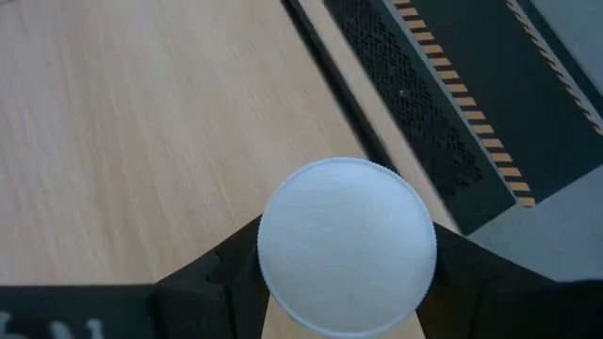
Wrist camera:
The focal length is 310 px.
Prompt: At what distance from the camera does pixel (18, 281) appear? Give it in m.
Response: 0.14 metres

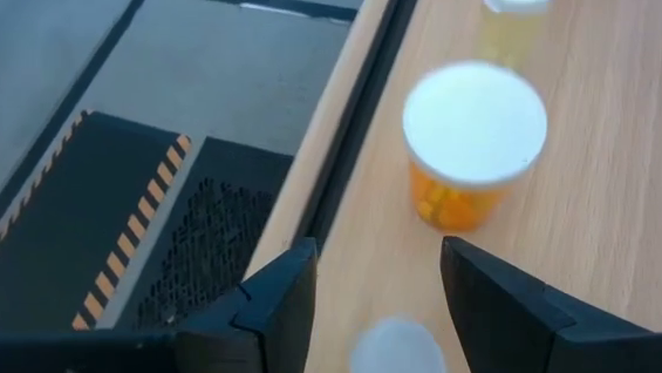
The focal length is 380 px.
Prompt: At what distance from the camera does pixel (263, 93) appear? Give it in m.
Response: 1.33 metres

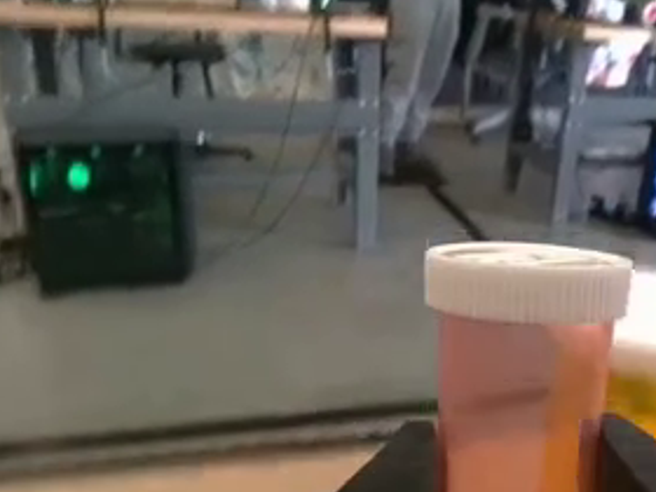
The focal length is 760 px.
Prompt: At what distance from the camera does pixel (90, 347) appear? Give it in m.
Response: 2.30 metres

